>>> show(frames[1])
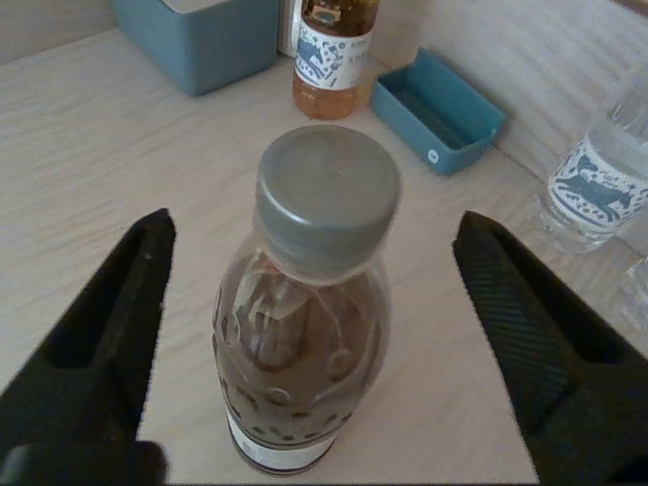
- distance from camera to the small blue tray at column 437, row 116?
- 45.0 centimeters
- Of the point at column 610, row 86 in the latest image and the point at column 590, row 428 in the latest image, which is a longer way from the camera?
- the point at column 610, row 86 in the latest image
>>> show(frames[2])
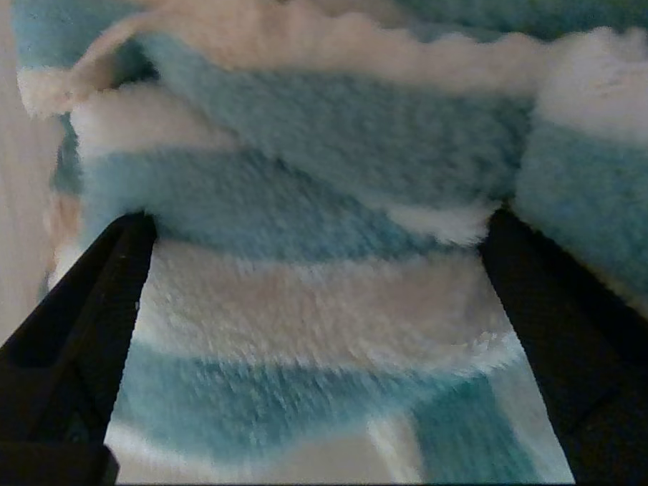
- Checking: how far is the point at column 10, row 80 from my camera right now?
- 16.2 centimeters
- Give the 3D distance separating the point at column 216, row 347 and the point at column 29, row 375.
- 4.8 centimeters
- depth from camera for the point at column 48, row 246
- 16.4 centimeters
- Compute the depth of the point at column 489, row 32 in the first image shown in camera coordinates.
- 40.3 centimeters
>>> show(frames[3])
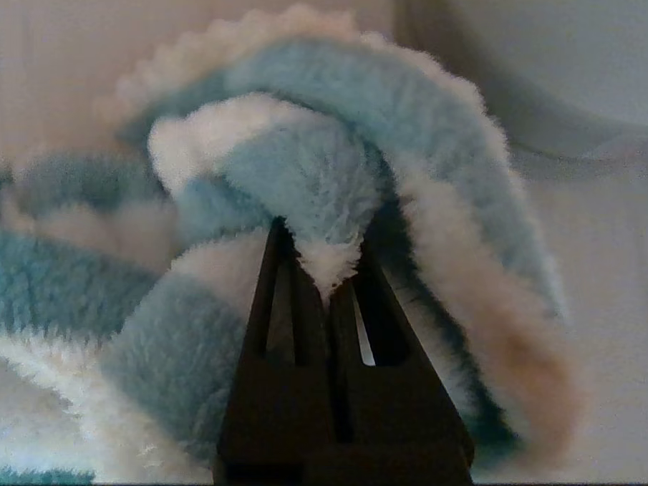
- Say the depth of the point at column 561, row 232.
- 18.6 centimeters
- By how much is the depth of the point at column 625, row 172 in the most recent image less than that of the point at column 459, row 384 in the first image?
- 12.2 centimeters
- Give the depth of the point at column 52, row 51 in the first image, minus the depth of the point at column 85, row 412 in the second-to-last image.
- 38.9 centimeters
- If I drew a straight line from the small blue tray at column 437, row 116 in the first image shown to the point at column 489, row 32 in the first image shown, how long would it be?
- 8.2 centimeters
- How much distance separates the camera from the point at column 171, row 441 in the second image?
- 12.6 centimeters
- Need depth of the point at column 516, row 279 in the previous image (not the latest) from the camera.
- 10.1 centimeters
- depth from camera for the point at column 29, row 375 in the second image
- 6.9 centimeters
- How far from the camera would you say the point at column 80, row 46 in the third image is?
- 20.6 centimeters
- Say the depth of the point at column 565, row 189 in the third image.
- 18.8 centimeters
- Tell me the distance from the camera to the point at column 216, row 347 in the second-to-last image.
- 11.2 centimeters
